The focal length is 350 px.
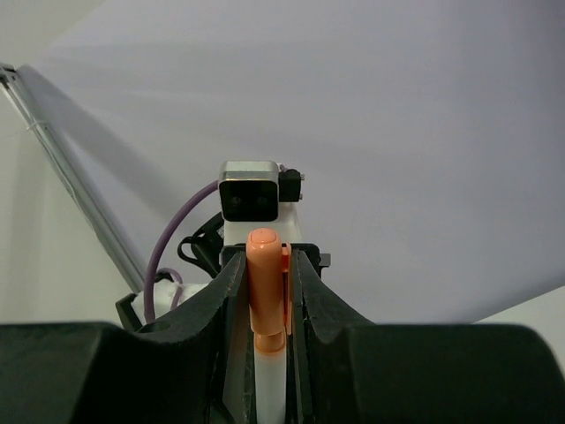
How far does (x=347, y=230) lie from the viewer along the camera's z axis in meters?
0.71

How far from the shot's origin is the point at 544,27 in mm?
581

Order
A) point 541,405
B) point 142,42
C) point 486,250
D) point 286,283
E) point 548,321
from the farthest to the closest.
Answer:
point 142,42 → point 486,250 → point 548,321 → point 286,283 → point 541,405

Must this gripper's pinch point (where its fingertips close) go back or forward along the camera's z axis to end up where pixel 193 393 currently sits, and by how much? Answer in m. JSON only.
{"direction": "back", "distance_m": 0.108}

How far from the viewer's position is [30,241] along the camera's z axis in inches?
36.69

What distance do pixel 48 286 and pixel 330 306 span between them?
110.1 cm

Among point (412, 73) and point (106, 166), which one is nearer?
point (412, 73)

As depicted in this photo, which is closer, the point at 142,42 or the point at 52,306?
the point at 142,42

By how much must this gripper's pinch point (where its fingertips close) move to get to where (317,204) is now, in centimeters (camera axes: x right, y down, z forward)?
(7.3, -4.0, 56.4)

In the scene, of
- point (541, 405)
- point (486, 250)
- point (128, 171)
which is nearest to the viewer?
point (541, 405)

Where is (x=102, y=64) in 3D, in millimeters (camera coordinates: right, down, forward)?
(-391, -325, 745)

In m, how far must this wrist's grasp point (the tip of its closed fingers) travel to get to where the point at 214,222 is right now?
0.18

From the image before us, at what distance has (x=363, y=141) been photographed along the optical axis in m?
0.67

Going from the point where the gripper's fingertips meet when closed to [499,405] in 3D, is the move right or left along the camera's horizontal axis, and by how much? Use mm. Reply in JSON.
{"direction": "right", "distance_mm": 24}

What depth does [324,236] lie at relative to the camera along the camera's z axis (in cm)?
72.4

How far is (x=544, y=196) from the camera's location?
635mm

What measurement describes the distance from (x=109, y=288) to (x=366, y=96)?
78.2cm

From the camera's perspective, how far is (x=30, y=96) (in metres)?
0.84

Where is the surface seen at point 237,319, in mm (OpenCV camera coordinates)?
(-10, 24, 79)

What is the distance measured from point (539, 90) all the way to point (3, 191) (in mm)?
1241

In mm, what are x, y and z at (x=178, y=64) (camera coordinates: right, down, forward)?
(-217, -308, 714)

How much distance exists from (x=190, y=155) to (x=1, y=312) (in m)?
0.79

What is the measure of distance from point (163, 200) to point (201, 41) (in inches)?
13.47

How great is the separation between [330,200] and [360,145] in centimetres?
12.4

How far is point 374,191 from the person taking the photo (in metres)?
0.69

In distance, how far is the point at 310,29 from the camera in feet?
2.12
